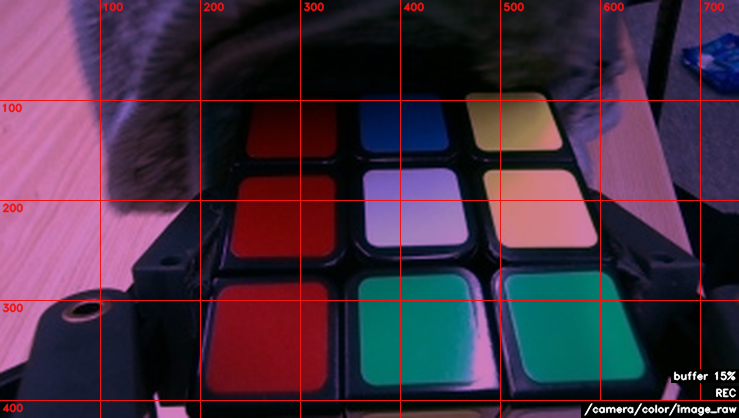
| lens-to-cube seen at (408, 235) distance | 8 cm |
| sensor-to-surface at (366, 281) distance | 8 cm |
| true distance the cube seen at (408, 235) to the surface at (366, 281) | 1 cm |
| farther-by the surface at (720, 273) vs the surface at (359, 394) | 22 cm |
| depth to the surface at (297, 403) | 6 cm |
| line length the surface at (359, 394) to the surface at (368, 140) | 5 cm |
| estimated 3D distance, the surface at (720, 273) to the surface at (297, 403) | 31 cm |
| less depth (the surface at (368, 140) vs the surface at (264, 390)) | the surface at (264, 390) |
